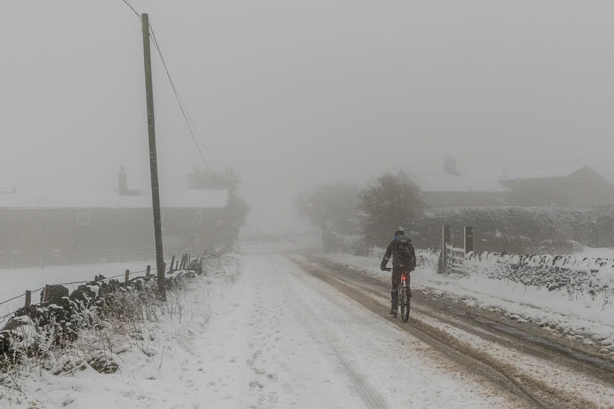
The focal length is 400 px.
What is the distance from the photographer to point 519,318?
8859 mm

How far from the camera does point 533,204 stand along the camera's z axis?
203 feet

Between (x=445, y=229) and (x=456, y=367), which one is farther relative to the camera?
(x=445, y=229)

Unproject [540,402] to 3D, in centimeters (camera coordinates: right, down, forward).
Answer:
(263, 223, 449)

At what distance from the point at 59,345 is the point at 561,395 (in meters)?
6.59

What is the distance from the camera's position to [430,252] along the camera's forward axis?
20984 millimetres

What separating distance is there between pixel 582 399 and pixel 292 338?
4.65m

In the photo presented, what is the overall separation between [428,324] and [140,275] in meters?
24.4

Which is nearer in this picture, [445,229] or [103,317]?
[103,317]

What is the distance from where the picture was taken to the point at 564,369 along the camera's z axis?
5.55 metres

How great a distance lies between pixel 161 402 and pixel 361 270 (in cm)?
1703

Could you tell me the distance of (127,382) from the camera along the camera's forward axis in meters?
5.16

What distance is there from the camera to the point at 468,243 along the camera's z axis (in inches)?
663

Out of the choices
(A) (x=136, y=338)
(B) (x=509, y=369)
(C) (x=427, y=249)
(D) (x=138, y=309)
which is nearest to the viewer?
(B) (x=509, y=369)

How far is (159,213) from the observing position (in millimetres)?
11477

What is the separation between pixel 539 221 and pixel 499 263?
45.0 ft

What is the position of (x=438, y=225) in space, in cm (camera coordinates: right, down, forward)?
(855, 140, 2594)

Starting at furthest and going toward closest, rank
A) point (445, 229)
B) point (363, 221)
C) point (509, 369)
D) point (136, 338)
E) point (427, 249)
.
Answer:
point (363, 221) > point (427, 249) > point (445, 229) > point (136, 338) > point (509, 369)

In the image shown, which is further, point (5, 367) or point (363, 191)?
point (363, 191)

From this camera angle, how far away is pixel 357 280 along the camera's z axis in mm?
16938

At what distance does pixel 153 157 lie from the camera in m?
11.6

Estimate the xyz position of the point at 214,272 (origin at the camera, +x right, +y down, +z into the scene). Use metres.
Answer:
(-4.21, 3.09, 18.12)

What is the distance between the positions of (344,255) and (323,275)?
17727mm
